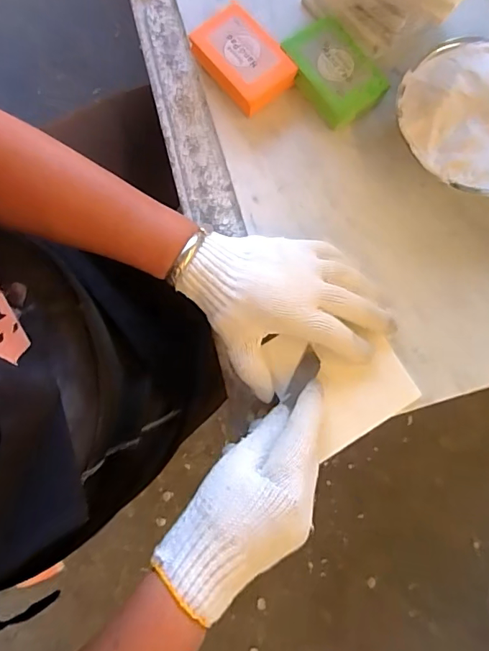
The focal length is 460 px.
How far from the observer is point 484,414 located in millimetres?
1249

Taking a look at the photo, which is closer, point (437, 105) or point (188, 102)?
point (437, 105)

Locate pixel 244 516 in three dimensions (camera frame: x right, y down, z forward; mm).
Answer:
(-2, 113, 329)

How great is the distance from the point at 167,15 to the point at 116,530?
1149mm

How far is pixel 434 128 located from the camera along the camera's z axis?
37.2 centimetres

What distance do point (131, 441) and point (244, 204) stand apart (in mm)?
261

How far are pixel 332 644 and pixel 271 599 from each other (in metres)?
0.15

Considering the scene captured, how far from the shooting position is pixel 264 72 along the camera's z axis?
15.16 inches

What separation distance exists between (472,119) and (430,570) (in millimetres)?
1170

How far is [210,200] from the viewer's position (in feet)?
1.38

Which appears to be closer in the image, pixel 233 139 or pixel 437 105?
pixel 437 105

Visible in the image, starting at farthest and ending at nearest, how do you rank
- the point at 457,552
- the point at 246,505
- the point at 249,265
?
the point at 457,552
the point at 249,265
the point at 246,505

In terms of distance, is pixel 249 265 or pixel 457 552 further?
pixel 457 552

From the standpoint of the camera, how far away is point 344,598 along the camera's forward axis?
1239mm

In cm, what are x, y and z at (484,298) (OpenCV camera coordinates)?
(20.9, -3.3, 41.8)

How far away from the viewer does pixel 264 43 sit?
386 mm

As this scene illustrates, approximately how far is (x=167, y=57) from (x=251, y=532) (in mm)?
426

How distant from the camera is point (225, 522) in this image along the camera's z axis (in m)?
0.33

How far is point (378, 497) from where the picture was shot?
1.22 meters

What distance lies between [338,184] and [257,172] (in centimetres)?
7.5

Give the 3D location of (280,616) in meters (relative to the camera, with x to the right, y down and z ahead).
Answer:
(0.075, 0.631, 1.239)

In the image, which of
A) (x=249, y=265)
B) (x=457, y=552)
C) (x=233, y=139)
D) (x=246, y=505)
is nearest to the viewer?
(x=246, y=505)

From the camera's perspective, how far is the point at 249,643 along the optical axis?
123.1 cm
